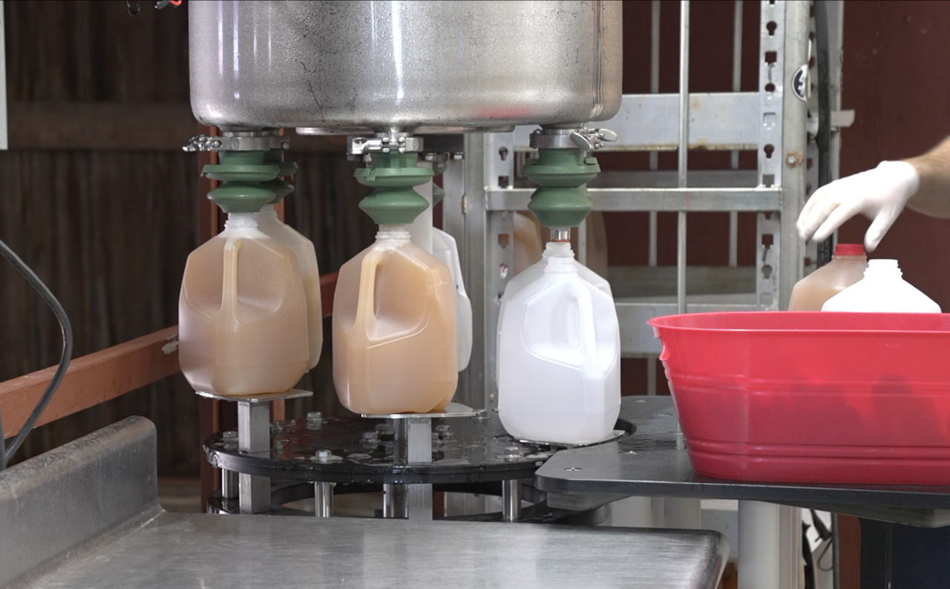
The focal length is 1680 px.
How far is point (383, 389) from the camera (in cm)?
209.8
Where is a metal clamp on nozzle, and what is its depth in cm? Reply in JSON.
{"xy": [238, 142], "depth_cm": 220.9}
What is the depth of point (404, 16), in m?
2.020
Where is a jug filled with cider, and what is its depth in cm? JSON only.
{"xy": [395, 328], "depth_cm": 210.0}
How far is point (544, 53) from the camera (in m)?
2.073
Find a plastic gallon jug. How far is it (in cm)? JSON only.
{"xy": [559, 358], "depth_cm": 216.1}
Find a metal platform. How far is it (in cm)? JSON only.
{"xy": [382, 452], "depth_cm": 219.7}
